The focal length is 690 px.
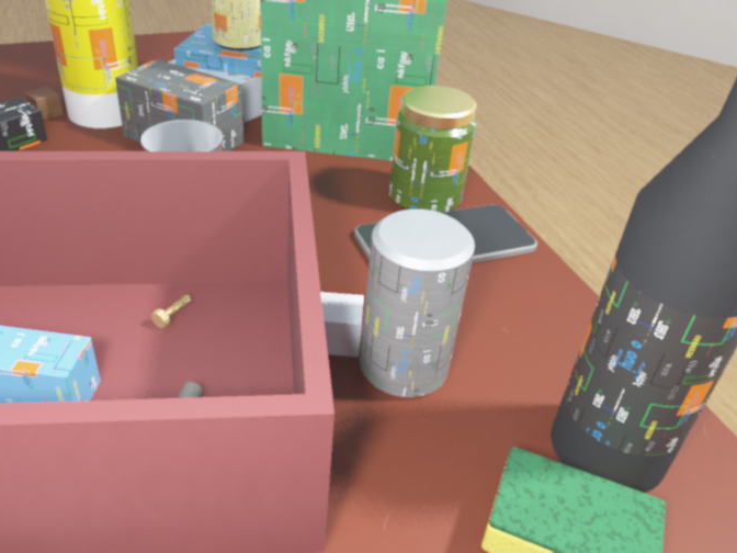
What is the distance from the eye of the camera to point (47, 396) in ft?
1.45

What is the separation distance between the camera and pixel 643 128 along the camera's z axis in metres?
2.63

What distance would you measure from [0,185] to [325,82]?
35.1cm

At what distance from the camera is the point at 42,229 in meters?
0.53

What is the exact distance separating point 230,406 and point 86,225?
276 mm

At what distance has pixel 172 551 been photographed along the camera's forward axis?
1.259 feet

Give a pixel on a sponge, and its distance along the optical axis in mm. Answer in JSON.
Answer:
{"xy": [569, 511], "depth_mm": 403}

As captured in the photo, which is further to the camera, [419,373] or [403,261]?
[419,373]

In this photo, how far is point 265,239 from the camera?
56.0 cm

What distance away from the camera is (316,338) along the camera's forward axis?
0.37 metres

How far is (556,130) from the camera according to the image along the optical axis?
2.57 meters

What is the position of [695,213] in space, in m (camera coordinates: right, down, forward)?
(0.155, -0.030, 0.340)

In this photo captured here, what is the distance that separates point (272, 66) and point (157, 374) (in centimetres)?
37.5

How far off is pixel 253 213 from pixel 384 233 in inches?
5.54

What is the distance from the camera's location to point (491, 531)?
398 millimetres

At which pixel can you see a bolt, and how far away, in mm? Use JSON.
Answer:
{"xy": [165, 315], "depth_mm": 526}

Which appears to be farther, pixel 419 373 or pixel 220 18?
pixel 220 18

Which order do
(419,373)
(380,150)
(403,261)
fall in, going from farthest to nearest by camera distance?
1. (380,150)
2. (419,373)
3. (403,261)

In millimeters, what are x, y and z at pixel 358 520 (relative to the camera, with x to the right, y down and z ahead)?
(-7, 147, 419)

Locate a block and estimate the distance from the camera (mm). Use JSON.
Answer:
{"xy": [45, 102], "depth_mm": 784}
